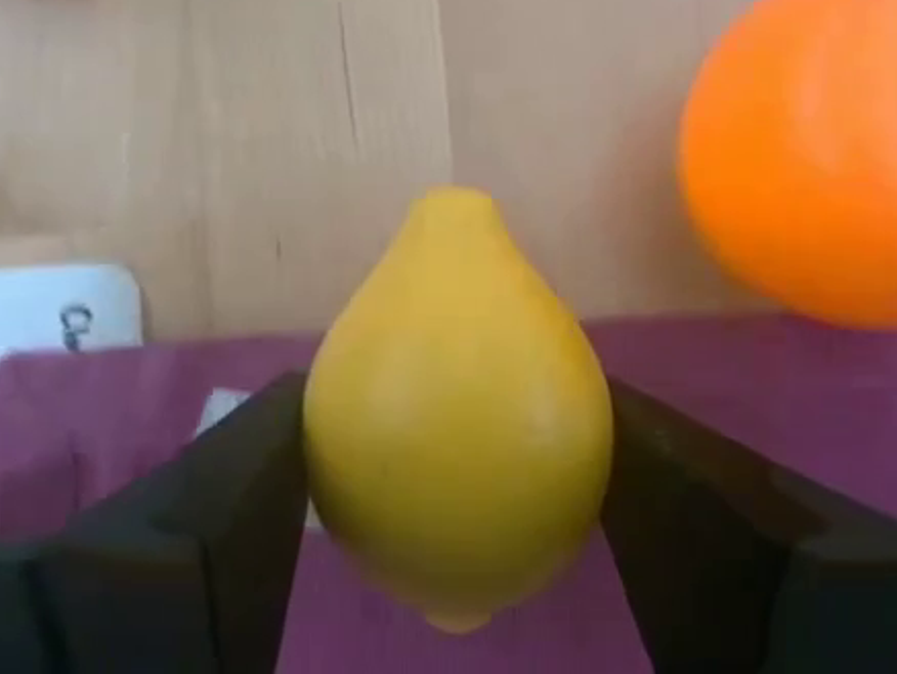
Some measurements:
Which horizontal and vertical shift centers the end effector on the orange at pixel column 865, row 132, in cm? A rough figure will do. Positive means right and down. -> (5, -5)
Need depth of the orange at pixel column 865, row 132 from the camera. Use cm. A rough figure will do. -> 8
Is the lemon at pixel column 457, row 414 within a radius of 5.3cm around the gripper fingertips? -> yep
